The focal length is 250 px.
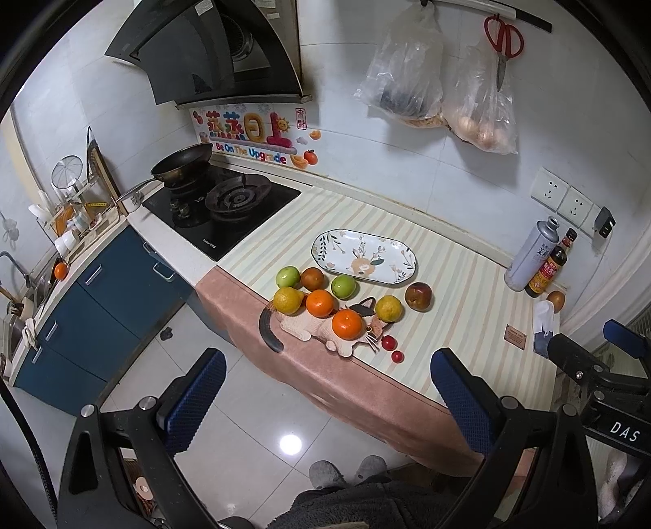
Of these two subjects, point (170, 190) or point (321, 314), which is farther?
point (170, 190)

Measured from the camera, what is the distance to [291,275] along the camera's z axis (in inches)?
23.20

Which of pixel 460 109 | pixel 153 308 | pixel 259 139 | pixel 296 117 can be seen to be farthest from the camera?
pixel 153 308

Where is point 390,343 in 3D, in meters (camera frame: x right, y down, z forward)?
(0.133, 0.141, 0.506)

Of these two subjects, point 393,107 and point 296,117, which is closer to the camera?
point 393,107

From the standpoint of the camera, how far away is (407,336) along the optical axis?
1.751 ft

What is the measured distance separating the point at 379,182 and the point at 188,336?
139.4cm

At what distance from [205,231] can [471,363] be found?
871mm

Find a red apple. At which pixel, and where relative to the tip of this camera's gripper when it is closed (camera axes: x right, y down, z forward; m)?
(419, 296), offset (0.207, 0.009, 0.406)

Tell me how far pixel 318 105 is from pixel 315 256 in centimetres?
48.4

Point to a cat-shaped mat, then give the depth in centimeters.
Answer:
(322, 326), 55.9 centimeters

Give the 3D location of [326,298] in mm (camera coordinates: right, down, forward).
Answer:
(-3, 47, 551)

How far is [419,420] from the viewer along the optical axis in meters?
0.416

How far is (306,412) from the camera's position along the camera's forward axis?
1.122m

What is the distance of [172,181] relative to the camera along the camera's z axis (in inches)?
34.45

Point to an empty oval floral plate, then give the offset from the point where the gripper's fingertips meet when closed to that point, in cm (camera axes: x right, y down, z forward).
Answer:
[364, 255], offset (10.1, -9.2, 54.4)

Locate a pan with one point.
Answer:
(183, 161)

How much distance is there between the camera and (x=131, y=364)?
120.5 cm

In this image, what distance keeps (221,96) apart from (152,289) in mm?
1117

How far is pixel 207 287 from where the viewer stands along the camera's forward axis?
631 millimetres

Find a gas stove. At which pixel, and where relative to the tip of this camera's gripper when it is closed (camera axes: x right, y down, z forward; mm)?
[222,206], offset (-378, -289, 688)

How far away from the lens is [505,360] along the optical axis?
0.473 metres

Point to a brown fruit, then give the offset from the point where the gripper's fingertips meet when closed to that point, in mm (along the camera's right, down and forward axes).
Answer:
(312,279), offset (-34, -29, 453)
